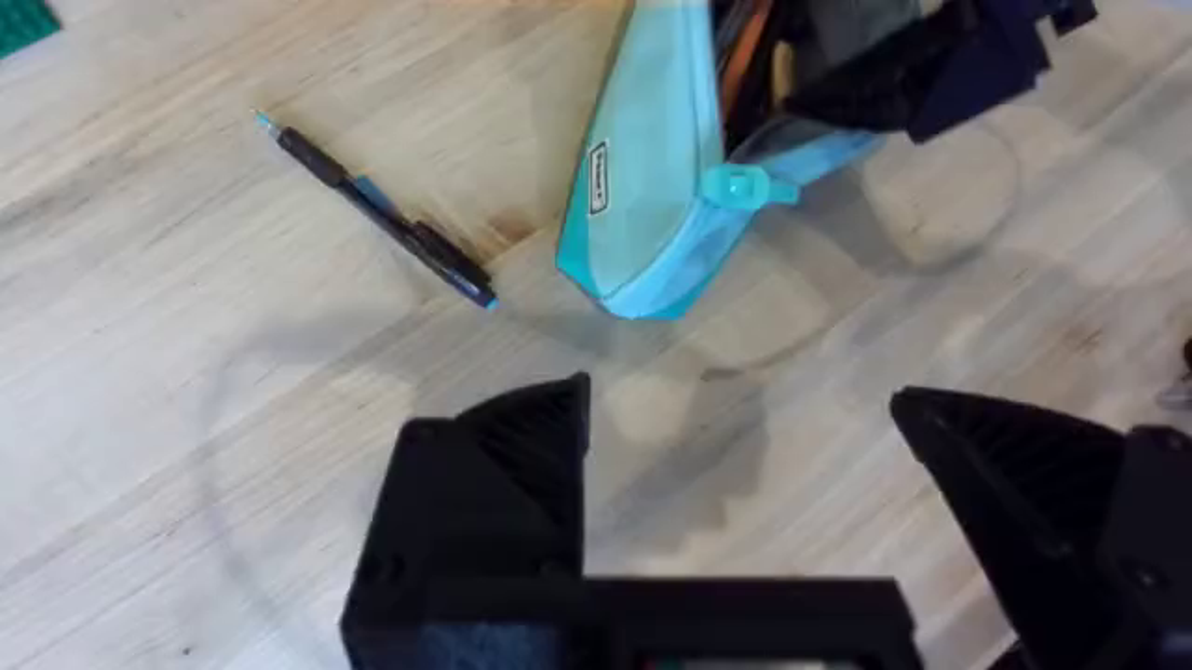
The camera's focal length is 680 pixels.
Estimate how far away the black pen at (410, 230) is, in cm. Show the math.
Real size ~ 14.6 cm
Edge pixels: (262, 112), (496, 299)
Apparent size = sqrt((496 - 262)**2 + (299 - 112)**2) = 300 px
Distance from the camera = focal length * real size / apparent size = 680 * 14.6 / 300 = 33.1 cm
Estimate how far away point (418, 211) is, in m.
0.346
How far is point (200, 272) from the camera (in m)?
0.322
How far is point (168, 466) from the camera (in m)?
0.314
